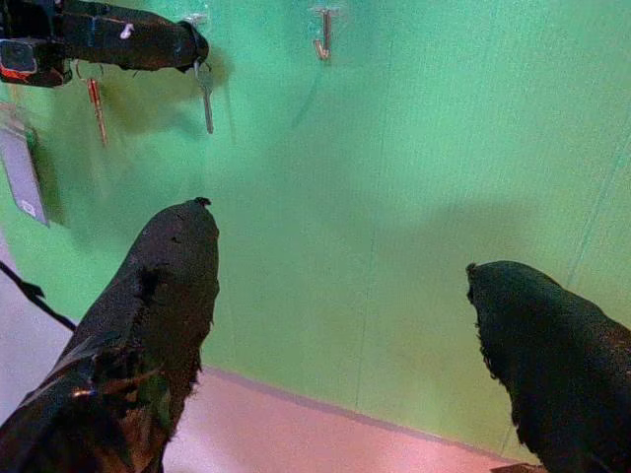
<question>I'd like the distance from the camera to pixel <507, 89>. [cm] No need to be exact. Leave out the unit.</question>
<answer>21</answer>
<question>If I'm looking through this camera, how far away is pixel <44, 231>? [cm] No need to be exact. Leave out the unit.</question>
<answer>39</answer>
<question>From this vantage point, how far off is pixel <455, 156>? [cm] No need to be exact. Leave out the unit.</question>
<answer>23</answer>
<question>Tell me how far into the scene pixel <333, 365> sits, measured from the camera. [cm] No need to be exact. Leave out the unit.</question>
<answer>33</answer>
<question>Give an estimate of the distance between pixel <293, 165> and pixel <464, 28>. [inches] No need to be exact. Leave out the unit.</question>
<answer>5</answer>
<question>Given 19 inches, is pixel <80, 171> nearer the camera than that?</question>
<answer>yes</answer>
